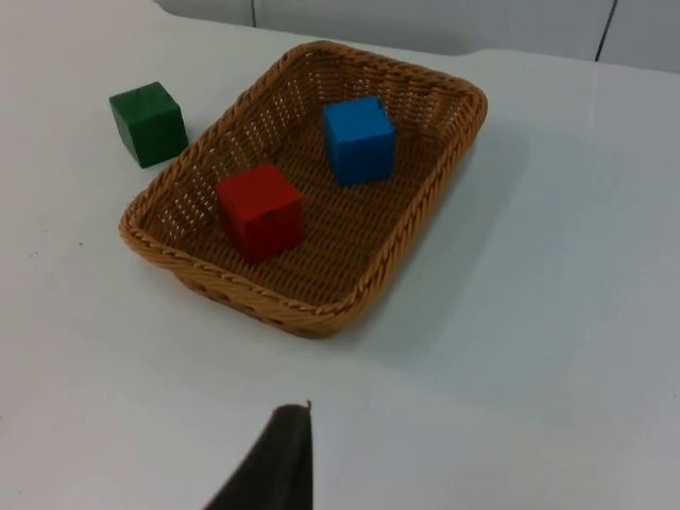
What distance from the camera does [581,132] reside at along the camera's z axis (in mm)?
631

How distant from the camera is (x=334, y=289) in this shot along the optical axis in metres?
0.49

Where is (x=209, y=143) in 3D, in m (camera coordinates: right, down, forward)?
(-0.103, -0.104, 0.521)

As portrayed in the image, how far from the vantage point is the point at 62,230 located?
546 millimetres

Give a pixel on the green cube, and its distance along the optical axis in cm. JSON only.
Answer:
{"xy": [150, 121], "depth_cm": 56.7}

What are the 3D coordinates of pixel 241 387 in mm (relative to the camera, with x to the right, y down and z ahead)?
(-67, 79, 447)

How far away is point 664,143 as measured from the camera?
61.9cm

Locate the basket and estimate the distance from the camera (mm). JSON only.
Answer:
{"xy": [256, 301], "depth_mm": 422}

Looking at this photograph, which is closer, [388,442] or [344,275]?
[388,442]

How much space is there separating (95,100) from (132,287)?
0.860 feet

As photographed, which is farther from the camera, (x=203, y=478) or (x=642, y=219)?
(x=642, y=219)

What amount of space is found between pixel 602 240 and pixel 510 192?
0.288 ft

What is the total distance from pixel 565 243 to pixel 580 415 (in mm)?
159

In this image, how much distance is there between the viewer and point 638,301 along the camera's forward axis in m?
0.49

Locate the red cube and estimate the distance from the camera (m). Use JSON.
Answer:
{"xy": [260, 210], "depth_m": 0.471}

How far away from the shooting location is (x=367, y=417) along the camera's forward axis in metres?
0.43

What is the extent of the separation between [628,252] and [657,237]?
0.03 m

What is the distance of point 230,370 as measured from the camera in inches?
17.95

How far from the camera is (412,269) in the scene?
51.7 cm

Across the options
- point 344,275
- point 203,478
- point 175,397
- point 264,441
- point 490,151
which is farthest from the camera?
point 490,151
